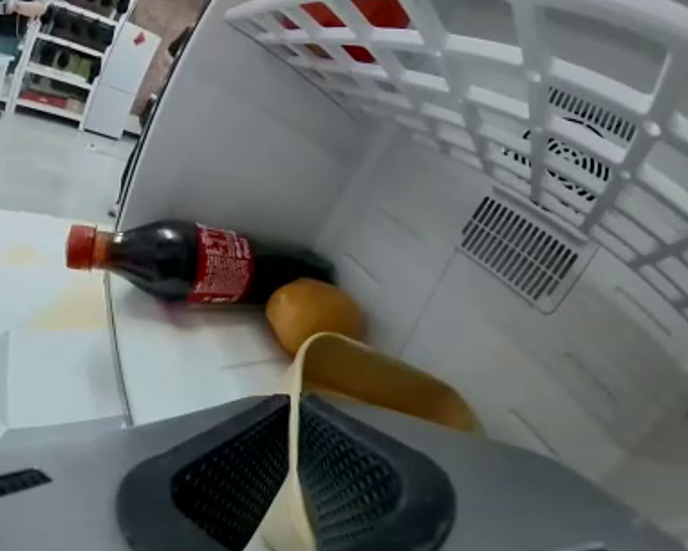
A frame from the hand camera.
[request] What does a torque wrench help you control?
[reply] how tightly a bolt is turned
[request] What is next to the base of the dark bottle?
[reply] a round orange fruit
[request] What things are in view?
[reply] bottle, round orange fruit, yellow container, white rack, gripper
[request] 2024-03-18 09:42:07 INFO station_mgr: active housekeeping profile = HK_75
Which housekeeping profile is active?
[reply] The active housekeeping profile is HK_75.
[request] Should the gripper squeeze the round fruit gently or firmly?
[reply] Gently
[request] Assess if the cola bottle seen at 185,264 is at a larger distance from the camera than the orange seen at 311,313. Answer yes or no.
[reply] No.
